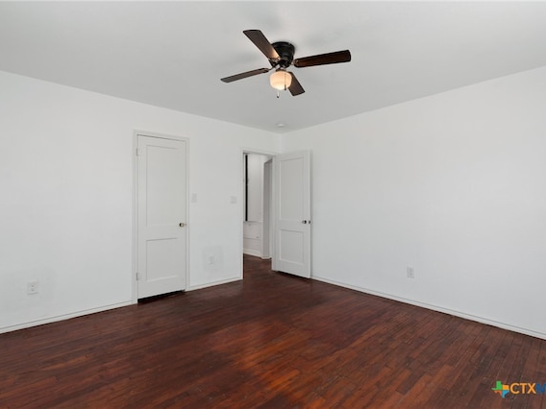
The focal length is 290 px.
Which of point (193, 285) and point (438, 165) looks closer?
point (438, 165)

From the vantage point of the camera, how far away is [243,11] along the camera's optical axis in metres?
1.92

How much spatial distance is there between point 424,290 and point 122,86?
4.28m

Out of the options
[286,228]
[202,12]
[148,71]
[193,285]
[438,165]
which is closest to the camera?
[202,12]

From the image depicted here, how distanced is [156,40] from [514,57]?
10.2 feet

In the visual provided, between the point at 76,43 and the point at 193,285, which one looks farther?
the point at 193,285

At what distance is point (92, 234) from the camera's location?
333cm

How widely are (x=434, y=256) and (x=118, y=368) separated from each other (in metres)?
3.44

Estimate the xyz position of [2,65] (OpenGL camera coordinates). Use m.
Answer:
(-2.58, 1.32, -2.68)

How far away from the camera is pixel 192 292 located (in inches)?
163

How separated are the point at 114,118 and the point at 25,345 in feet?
8.35

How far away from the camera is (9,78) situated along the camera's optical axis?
283 centimetres

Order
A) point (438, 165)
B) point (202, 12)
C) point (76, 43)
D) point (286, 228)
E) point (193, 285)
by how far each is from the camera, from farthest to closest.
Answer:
1. point (286, 228)
2. point (193, 285)
3. point (438, 165)
4. point (76, 43)
5. point (202, 12)

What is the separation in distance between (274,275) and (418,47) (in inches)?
153

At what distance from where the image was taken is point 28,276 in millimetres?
2922

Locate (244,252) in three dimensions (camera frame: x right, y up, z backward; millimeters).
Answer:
(-713, -1184, -7151)

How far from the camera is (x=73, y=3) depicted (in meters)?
1.83

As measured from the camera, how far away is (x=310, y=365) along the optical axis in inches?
89.9

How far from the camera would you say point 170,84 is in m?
3.15

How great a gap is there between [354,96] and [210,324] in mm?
3101

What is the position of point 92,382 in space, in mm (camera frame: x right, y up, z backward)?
(-1296, -1280, -2038)

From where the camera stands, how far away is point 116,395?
1906mm

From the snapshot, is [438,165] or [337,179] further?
[337,179]
